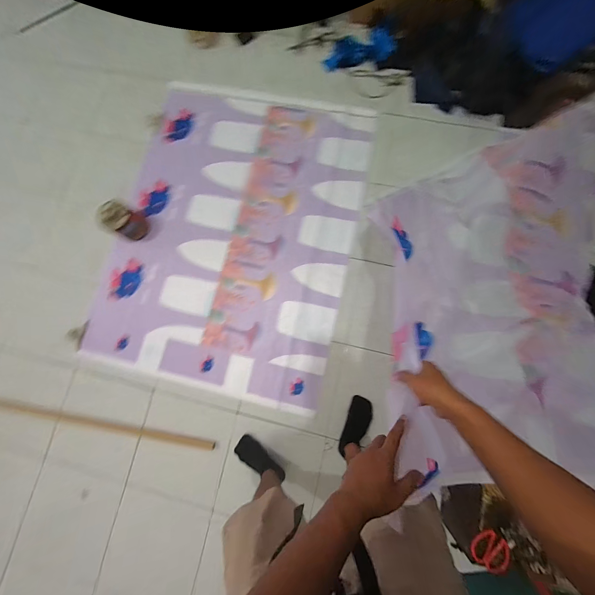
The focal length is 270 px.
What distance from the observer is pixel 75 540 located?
1.137 metres

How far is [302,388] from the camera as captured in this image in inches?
46.60

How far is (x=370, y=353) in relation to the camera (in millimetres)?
1193

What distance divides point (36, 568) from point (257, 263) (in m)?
1.591

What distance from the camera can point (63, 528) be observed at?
1140mm

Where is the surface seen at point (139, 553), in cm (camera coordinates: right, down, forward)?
(-67.8, 109.8, 113.9)

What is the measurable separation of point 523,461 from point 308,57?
183.3 centimetres

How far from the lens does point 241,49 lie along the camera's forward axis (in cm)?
140.7

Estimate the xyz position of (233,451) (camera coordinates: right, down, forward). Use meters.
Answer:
(-0.272, 0.655, 1.132)

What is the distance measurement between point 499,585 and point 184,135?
2485mm

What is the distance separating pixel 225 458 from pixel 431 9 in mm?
2187

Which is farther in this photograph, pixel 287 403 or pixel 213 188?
pixel 213 188

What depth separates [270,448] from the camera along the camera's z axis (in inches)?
44.71

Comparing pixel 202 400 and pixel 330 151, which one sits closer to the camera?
pixel 202 400

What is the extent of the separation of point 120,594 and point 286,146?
215.4cm

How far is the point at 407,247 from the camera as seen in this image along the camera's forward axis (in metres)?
0.915

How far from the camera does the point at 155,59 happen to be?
4.736 ft

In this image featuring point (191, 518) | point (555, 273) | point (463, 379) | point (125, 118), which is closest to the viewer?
point (463, 379)

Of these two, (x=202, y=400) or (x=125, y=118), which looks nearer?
(x=202, y=400)

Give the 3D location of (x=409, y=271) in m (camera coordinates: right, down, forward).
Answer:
(0.312, -0.073, 0.736)

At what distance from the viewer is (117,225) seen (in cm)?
123.5

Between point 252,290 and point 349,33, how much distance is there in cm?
136.4

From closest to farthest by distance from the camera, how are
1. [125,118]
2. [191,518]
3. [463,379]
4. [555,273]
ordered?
[463,379]
[555,273]
[191,518]
[125,118]
